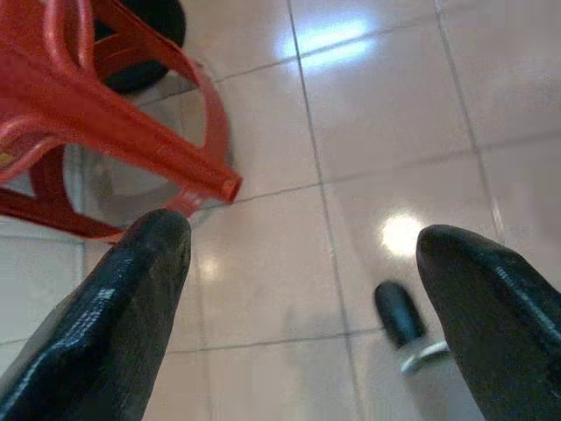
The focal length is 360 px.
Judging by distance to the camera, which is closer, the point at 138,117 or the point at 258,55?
the point at 138,117

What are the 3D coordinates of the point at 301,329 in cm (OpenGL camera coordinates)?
(3.8, -22.9, -69.2)

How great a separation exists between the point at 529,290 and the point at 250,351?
2.329 ft

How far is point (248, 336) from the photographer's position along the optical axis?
71.9 centimetres

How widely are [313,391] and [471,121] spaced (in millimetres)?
589

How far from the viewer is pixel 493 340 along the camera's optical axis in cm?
7.0

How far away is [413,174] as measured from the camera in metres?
0.682

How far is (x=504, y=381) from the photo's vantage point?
0.068 m

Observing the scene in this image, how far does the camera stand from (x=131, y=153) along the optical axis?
509 millimetres

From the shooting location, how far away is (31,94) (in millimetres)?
377

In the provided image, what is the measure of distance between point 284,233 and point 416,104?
36.8 cm

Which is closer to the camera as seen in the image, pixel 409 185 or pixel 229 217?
pixel 409 185

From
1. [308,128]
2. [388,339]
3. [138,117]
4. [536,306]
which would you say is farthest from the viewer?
[308,128]

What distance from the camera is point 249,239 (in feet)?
2.471

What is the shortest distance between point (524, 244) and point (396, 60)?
429 millimetres

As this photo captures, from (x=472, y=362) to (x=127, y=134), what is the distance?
1.640 ft

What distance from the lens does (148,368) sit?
0.075 m

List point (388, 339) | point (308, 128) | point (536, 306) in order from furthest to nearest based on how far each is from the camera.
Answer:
point (308, 128) > point (388, 339) > point (536, 306)

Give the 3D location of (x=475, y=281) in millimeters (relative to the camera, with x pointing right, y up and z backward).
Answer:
(40, -15, -75)

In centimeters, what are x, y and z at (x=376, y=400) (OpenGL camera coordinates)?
(16.8, -33.8, -63.6)

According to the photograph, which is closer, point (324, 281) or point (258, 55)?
point (324, 281)

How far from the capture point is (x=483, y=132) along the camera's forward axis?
2.173 feet

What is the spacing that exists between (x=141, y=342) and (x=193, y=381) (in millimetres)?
759
